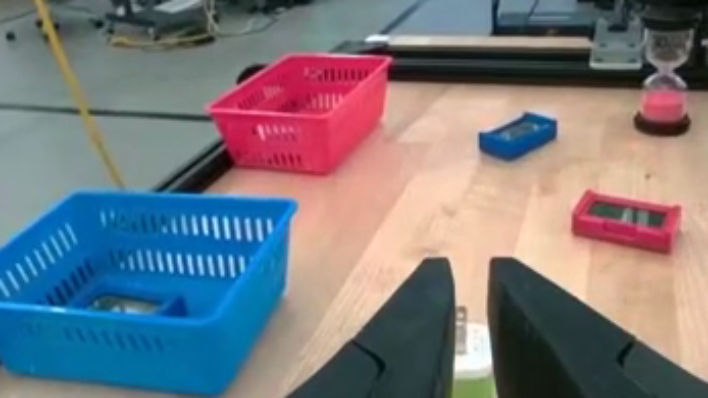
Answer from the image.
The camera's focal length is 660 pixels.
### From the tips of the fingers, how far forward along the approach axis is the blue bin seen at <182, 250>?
26.6 centimeters

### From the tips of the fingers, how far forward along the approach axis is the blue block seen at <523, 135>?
42.0 centimeters

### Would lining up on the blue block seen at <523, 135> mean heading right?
yep

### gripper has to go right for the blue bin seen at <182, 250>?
nope

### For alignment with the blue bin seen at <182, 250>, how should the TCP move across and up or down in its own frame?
14.6 centimeters to the left and 13.2 centimeters down

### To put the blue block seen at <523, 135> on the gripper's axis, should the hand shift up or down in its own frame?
down

